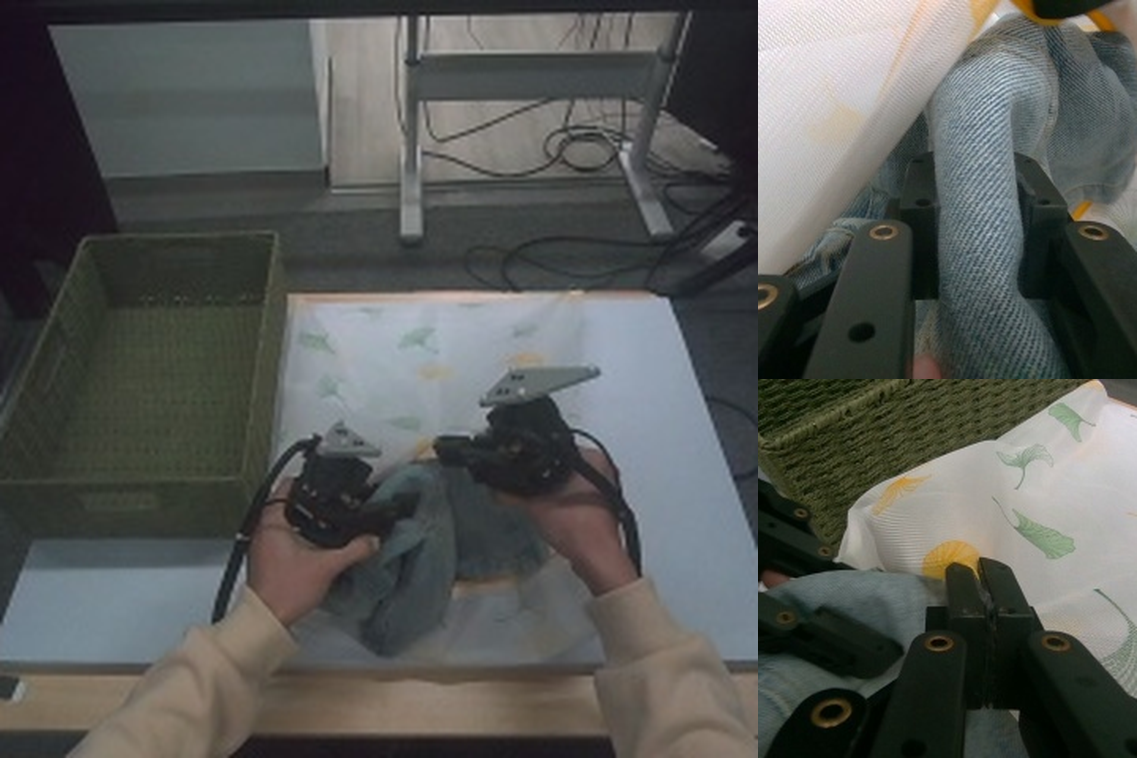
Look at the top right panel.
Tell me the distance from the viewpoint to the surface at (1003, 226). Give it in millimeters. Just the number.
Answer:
77
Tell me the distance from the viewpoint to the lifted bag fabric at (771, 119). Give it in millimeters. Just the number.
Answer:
107
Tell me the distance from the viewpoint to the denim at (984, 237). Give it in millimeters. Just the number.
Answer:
76
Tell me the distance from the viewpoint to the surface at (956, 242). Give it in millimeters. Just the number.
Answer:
78
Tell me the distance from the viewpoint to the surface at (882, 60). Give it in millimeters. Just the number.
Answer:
107
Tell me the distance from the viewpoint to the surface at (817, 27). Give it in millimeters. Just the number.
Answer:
108
